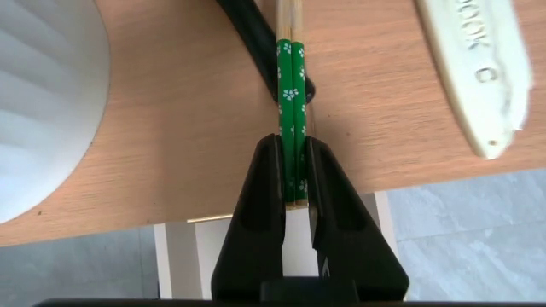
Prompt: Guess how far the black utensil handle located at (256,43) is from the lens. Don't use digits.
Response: sixteen centimetres

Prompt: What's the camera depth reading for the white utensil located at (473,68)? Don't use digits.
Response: sixteen centimetres

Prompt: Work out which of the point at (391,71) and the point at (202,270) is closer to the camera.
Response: the point at (391,71)

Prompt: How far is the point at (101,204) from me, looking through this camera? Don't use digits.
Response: seventeen centimetres

